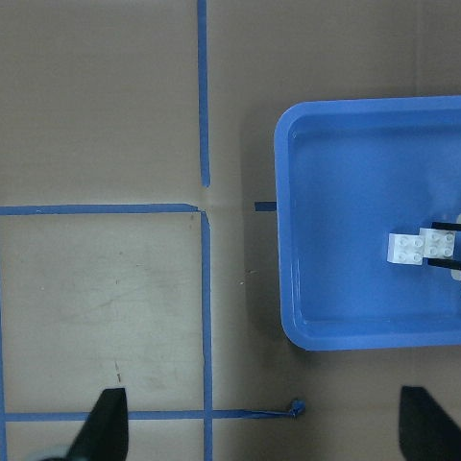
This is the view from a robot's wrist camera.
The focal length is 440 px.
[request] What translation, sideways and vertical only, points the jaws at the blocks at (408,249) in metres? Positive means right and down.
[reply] [0.183, -0.004]
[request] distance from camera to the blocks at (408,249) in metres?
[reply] 0.489
